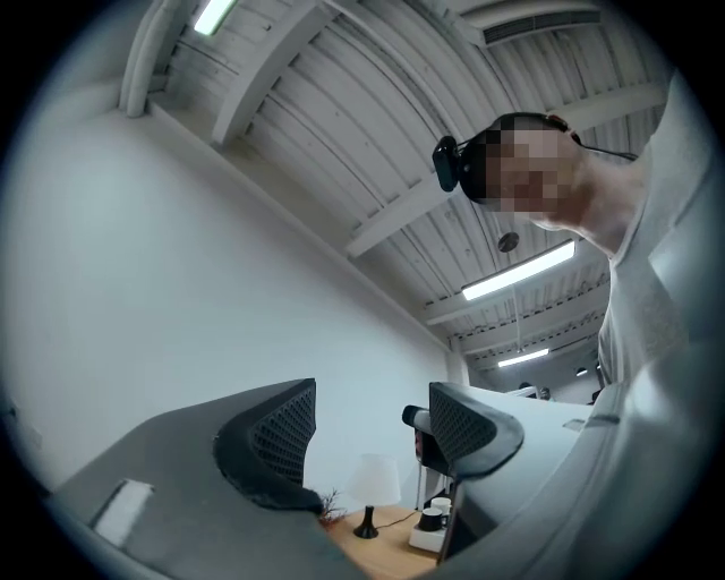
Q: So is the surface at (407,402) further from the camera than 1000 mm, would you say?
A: Yes
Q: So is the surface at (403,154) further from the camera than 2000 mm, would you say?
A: No
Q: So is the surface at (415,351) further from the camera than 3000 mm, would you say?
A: No
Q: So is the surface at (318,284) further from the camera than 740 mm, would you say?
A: Yes
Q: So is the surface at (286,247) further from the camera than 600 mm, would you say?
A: Yes
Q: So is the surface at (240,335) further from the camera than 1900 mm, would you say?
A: No
